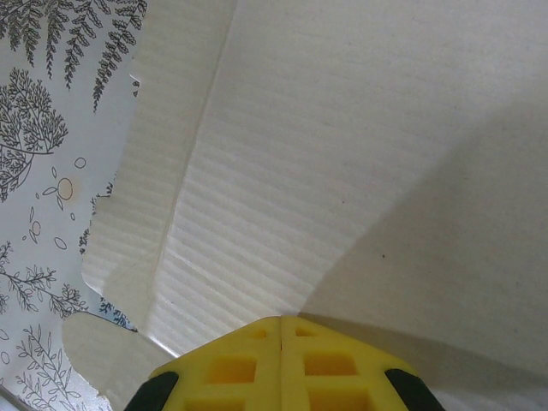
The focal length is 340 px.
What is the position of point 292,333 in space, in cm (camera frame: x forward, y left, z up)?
(8.0, -0.4, -3.1)

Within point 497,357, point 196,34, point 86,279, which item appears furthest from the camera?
point 86,279

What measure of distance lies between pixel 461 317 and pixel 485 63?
0.190 feet

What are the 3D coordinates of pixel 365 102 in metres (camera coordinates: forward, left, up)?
(0.085, -0.022, 0.026)

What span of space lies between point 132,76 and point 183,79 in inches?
0.90

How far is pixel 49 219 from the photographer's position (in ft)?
0.45

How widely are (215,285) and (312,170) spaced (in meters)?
0.05

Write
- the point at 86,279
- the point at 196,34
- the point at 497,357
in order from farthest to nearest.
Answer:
the point at 86,279 > the point at 196,34 > the point at 497,357

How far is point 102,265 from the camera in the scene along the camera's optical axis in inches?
4.95

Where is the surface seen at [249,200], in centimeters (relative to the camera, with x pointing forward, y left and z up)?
(9.9, 0.8, 0.1)

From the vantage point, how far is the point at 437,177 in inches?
3.08

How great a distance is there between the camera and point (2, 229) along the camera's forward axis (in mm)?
152

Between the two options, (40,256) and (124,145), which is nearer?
(124,145)

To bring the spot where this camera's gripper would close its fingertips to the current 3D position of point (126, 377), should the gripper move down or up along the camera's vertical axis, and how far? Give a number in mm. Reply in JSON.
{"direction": "down", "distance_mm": 28}

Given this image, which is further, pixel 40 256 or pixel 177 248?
pixel 40 256

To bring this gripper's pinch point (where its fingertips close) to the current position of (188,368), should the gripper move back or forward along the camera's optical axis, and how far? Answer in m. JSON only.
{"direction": "back", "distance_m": 0.029}

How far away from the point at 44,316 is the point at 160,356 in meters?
0.07

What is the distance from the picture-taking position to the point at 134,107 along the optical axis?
11.6 cm

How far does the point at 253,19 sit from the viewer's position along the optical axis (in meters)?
0.10

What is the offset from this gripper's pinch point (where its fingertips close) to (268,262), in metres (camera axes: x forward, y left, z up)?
(0.004, 0.004, 0.019)

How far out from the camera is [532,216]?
71 millimetres

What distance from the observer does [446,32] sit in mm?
77

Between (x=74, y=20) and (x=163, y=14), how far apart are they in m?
0.04

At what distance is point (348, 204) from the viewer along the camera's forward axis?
8.7 centimetres

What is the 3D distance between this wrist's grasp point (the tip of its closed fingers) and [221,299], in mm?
22

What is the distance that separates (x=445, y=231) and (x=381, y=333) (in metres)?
0.03

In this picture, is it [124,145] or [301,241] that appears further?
[124,145]
